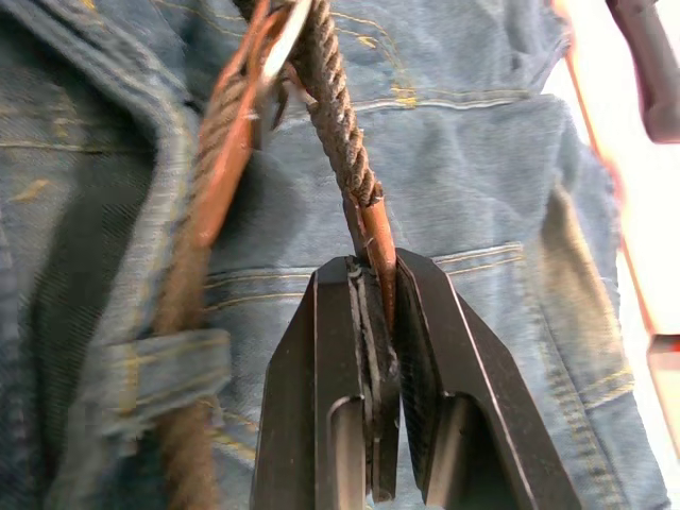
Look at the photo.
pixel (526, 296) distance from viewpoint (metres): 0.221
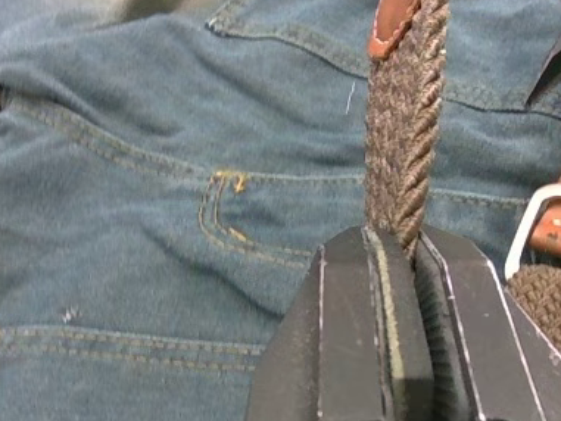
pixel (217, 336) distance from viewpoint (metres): 0.217
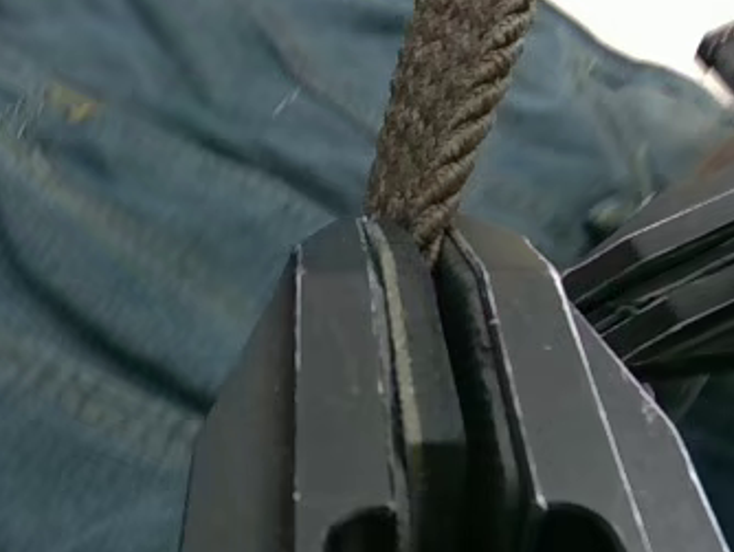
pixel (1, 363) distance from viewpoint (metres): 0.176
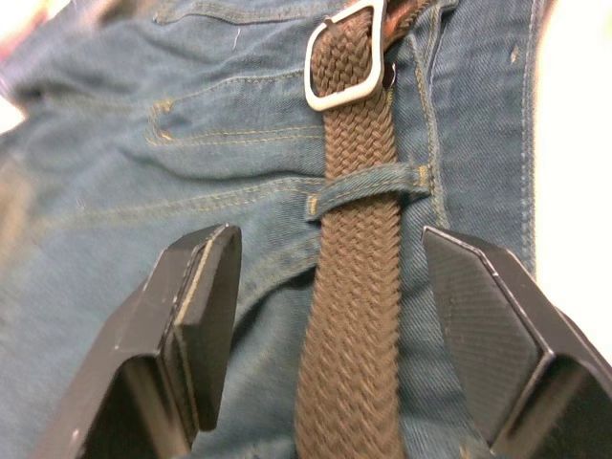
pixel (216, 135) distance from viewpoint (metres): 0.186
